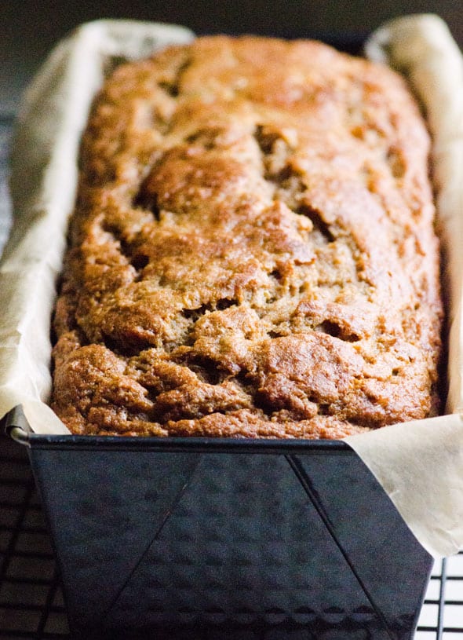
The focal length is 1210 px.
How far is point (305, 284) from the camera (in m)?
0.367
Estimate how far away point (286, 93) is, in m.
0.449
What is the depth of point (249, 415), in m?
0.332
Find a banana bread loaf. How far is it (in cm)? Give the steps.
Location: (249, 250)
Edges: (184, 435), (318, 42)
Size in the image = sqrt((318 - 184)^2 + (435 - 42)^2) = 415 px
Real size ≈ 13.0 cm
Depth = focal length * real size / size in the image = 1210 * 13.0 / 415 = 37.9 cm
